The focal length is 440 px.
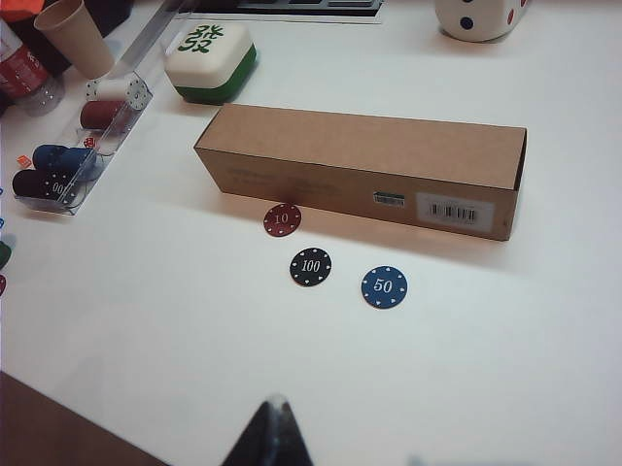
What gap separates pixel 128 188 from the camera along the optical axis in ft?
1.704

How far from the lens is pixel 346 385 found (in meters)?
0.337

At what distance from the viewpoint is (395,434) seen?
310mm

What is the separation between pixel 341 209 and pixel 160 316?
196mm

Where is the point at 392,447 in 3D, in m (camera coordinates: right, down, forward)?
(0.052, 0.149, 0.307)

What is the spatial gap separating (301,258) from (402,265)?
0.092 meters

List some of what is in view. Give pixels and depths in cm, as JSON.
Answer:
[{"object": "red chip", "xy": [282, 218], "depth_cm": 43.8}, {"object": "large white die", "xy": [476, 15], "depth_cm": 48.5}, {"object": "rectangular box", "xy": [361, 166], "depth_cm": 36.5}, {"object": "white-and-green case", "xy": [209, 57], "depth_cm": 52.3}]

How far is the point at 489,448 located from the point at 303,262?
0.667 ft

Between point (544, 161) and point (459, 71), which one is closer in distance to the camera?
point (544, 161)

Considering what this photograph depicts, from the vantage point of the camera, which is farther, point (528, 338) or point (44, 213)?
point (44, 213)

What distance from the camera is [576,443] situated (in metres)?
0.282

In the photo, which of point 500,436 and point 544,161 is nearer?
point 500,436

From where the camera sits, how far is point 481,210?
0.347 m

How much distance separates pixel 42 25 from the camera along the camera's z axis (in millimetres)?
618

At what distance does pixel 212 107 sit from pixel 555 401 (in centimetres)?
48.4

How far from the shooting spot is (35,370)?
0.411 meters

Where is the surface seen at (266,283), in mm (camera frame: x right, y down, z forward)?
(-45, 48, 403)

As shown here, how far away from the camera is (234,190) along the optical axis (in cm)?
46.7
